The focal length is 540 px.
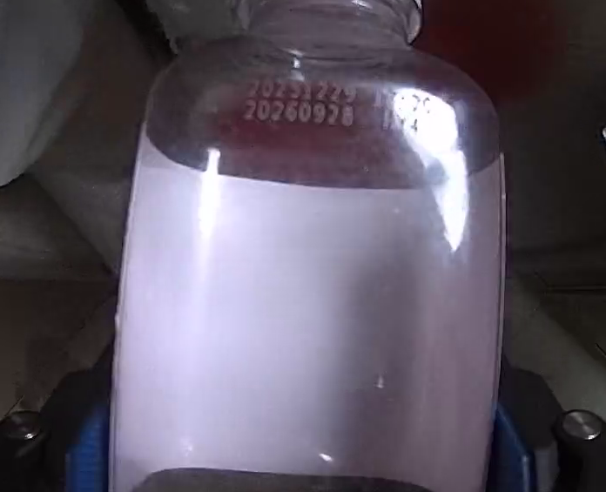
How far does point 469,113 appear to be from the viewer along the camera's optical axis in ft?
0.263

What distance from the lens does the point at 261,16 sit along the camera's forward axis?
0.286ft

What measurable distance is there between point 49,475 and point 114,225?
20.28 inches

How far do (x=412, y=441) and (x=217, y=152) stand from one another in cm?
5.1

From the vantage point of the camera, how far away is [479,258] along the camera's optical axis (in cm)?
8.0

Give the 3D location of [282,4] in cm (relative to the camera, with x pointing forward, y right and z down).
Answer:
(8.7, -0.4, -4.2)

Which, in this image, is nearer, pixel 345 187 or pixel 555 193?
pixel 345 187

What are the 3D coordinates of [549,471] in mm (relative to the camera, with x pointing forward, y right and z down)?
(70, 37, 35)

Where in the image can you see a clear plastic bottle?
[306, 309]

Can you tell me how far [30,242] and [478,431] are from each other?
0.405 m

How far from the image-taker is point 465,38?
363 mm

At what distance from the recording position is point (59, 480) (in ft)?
0.232

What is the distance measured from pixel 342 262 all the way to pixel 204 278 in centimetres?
1.9

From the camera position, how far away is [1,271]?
348mm

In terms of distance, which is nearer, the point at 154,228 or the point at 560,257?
the point at 154,228

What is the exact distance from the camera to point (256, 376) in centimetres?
7.4

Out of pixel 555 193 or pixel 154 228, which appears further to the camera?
pixel 555 193

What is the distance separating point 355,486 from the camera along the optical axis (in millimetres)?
74
